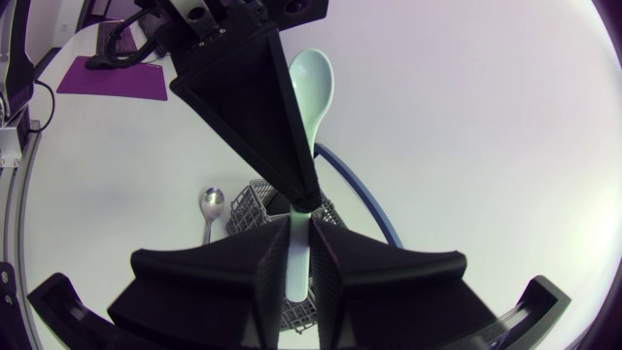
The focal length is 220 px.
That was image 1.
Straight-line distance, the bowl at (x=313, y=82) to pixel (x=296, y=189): 55 millimeters.
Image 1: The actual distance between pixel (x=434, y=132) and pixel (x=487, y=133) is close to 179 millimeters.
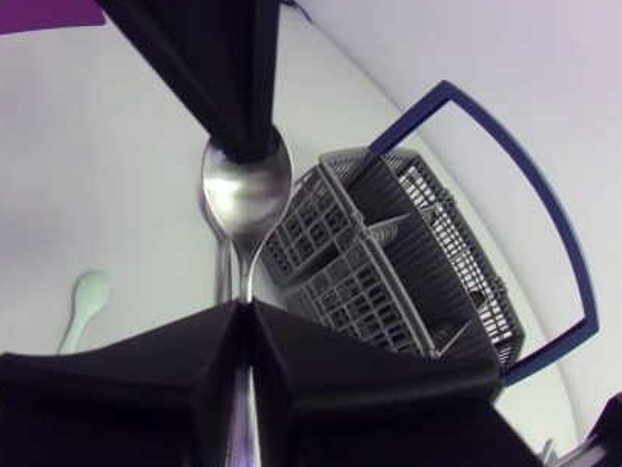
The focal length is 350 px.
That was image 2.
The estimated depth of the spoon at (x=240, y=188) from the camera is 107 millimeters.
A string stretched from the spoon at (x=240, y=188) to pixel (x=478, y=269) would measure 281 millimeters.
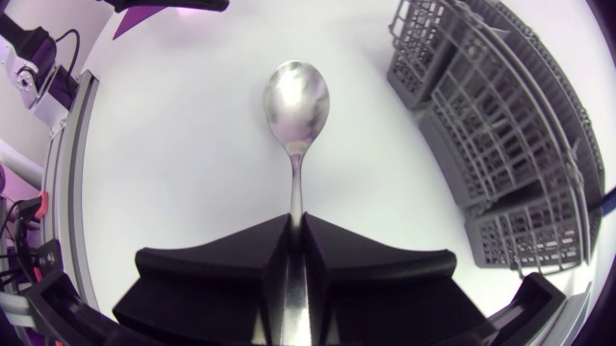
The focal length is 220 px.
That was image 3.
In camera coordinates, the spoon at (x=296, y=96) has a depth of 130 millimeters.
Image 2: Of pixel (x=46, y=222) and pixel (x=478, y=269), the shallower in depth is pixel (x=46, y=222).
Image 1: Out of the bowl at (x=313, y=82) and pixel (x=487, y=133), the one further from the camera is pixel (x=487, y=133).
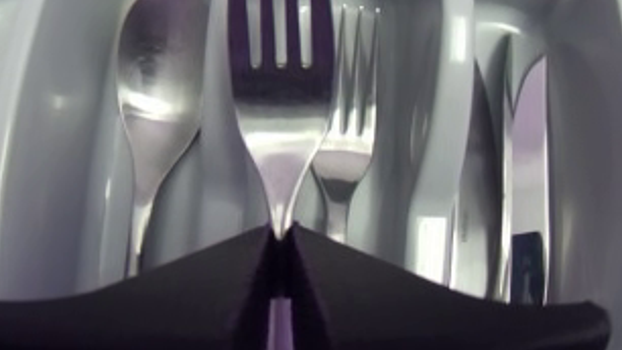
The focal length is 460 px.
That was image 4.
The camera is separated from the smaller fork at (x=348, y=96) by 162 millimeters.
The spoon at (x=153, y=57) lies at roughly 153 millimeters from the camera.
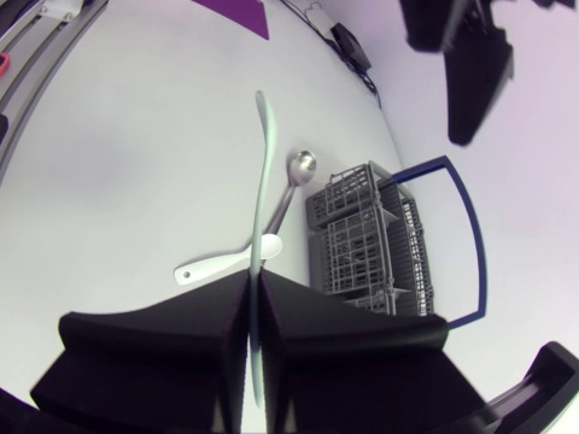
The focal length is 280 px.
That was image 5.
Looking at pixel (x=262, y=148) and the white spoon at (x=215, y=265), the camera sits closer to the white spoon at (x=215, y=265).
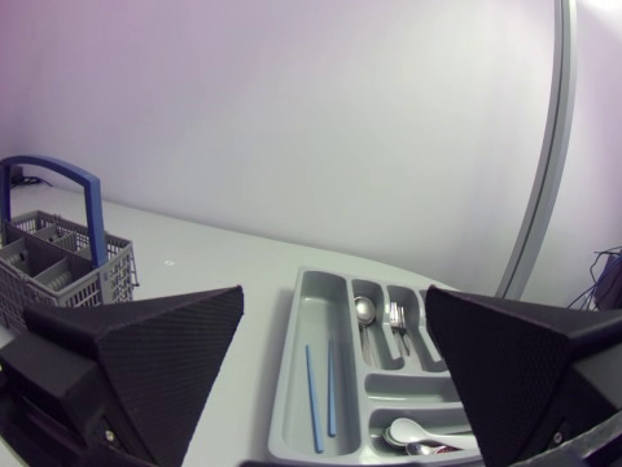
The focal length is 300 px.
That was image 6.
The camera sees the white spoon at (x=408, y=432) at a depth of 252 millimeters.
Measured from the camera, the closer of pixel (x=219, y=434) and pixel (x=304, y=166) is pixel (x=219, y=434).
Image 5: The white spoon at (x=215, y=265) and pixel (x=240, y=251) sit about 42 millimeters from each other.
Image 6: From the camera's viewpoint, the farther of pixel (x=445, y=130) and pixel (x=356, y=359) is pixel (x=445, y=130).
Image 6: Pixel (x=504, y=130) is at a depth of 709 millimeters.
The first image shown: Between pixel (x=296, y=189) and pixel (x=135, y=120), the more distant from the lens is pixel (x=135, y=120).
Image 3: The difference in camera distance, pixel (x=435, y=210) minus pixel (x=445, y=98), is 26 millimeters.
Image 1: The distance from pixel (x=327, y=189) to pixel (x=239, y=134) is 605 millimeters.
